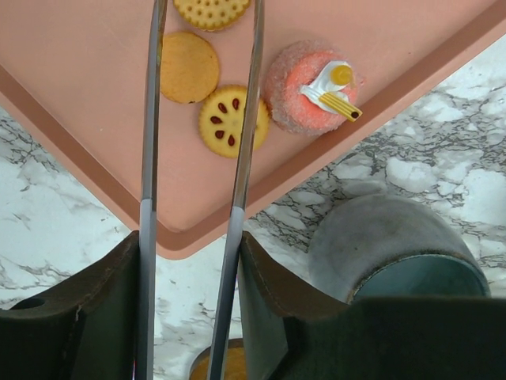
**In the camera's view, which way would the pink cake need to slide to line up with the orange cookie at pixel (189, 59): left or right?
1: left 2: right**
1

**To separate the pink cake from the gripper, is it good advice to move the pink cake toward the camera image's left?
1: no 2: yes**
1

